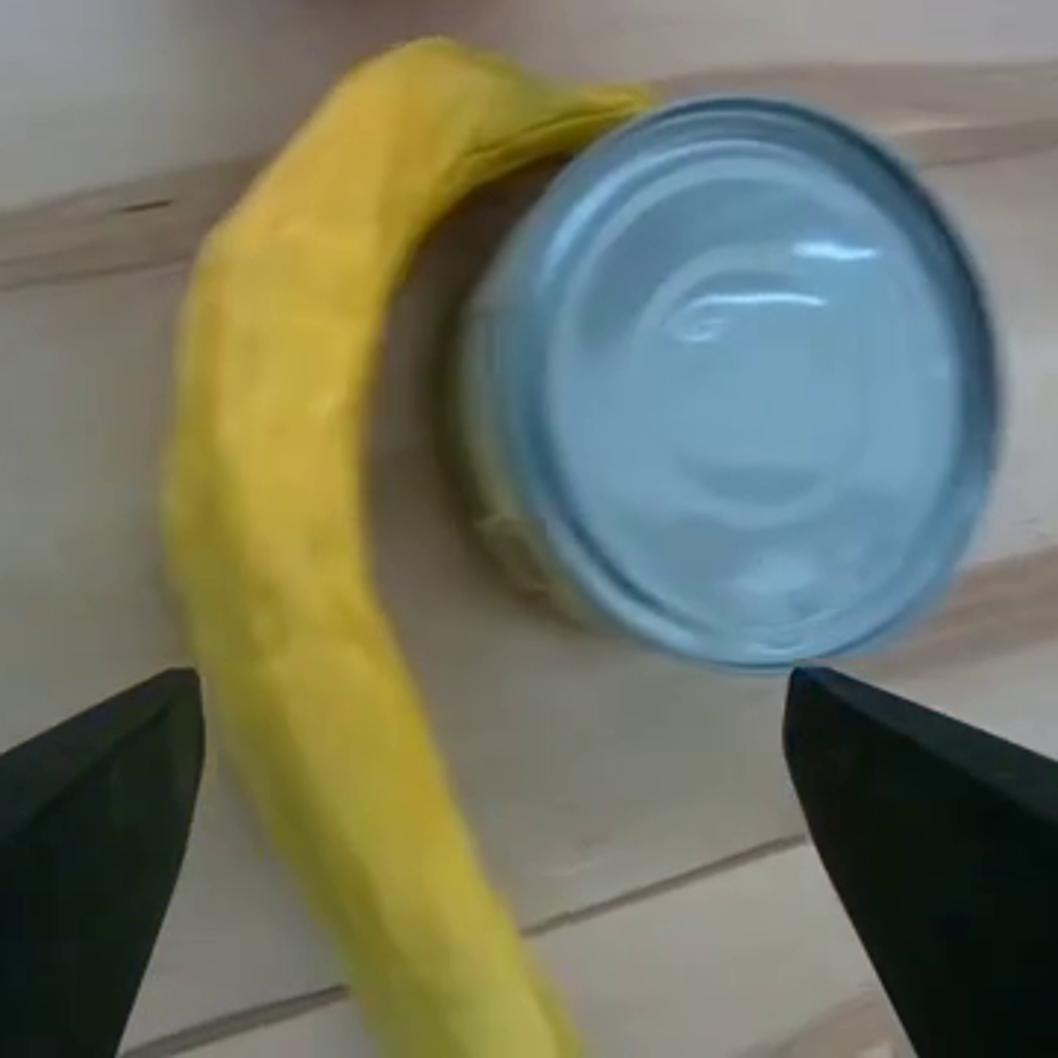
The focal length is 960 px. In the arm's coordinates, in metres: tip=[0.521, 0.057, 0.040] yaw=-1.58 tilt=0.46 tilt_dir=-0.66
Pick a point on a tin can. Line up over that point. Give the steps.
Tin can: at (730, 371)
Where the gripper would land: (390, 654)
Offset right in the image ≈ 0.045 m
Offset up in the image ≈ 0.044 m
Image right, in the arm's axes = (cos(yaw), sin(yaw)) = (cos(-1.58), sin(-1.58)) = (-0.009, -1.000)
Image up, in the arm's axes = (-sin(yaw), cos(yaw)) = (1.000, -0.009)
Move = offset right × image right + offset up × image up = 0.045 × (-0.009, -1.000) + 0.044 × (1.000, -0.009) = (0.044, -0.045) m
Goal = tip + move = (0.521, 0.057) + (0.044, -0.045) = (0.565, 0.012) m
Length of the move = √(0.044² + (-0.045)²) = 0.063 m
Lined up to begin with (within 0.02 m)? 0.063 ≥ 0.02, so no
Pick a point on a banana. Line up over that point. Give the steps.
Banana: at (304, 615)
Where the gripper would land: (390, 654)
Offset right in the image ≈ -0.020 m
Offset up in the image ≈ 0.009 m
Image right, in the arm's axes = (cos(yaw), sin(yaw)) = (cos(-1.58), sin(-1.58)) = (-0.009, -1.000)
Image up, in the arm's axes = (-sin(yaw), cos(yaw)) = (1.000, -0.009)
Move = offset right × image right + offset up × image up = -0.020 × (-0.009, -1.000) + 0.009 × (1.000, -0.009) = (0.009, 0.020) m
Goal = tip + move = (0.521, 0.057) + (0.009, 0.020) = (0.530, 0.077) m
Length of the move = √(0.009² + 0.020²) = 0.022 m
Lined up to begin with (within 0.02 m)? 0.022 ≥ 0.02, so no
